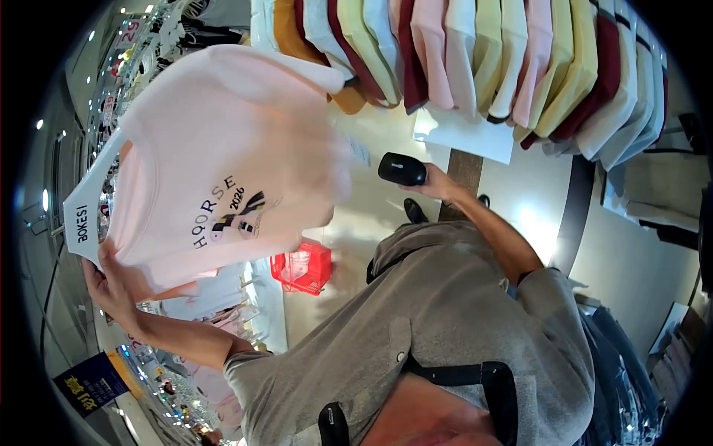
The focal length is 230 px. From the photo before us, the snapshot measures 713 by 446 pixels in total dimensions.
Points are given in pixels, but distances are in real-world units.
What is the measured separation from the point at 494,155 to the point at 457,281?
3.846 feet

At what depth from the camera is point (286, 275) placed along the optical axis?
6.175 feet

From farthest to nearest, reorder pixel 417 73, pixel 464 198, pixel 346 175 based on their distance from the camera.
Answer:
1. pixel 346 175
2. pixel 464 198
3. pixel 417 73

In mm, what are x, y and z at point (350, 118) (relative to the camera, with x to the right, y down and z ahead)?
(-137, -913, 1549)

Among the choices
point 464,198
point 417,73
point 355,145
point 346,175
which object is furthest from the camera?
point 346,175

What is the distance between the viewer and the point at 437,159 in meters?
1.35

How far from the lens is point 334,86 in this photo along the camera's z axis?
24.2 centimetres

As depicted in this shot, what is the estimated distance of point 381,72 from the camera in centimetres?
32.6

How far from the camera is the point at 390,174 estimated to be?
459 millimetres

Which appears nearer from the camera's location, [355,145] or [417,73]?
[417,73]

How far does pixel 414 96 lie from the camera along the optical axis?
1.161 feet

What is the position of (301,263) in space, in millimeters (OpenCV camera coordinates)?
(-557, 199, 1859)

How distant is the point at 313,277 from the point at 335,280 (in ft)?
0.62

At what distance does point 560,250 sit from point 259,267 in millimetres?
2828

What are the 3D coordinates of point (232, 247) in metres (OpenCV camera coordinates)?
(-0.243, 0.013, 0.357)

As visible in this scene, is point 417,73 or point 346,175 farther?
point 346,175

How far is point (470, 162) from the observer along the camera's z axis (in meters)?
1.26

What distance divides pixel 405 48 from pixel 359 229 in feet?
4.83

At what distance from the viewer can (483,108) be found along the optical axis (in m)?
0.30

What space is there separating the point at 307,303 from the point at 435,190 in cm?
199.9

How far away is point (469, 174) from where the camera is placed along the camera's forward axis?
1.27 m

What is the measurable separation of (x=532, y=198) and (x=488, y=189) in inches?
14.13
